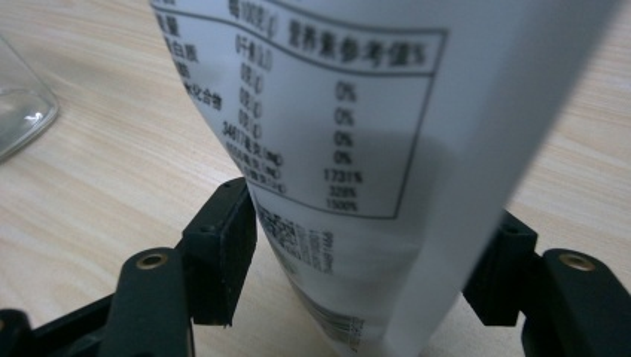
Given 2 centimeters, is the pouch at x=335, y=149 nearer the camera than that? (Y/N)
N

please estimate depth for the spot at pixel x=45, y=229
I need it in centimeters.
approx. 14.9 centimeters

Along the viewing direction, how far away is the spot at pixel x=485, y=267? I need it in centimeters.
approx. 7.3 centimeters

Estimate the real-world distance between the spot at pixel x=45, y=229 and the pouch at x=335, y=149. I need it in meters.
approx. 0.173 meters

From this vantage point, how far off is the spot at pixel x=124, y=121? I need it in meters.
approx. 0.192 meters

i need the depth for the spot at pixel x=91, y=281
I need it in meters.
approx. 0.134 meters

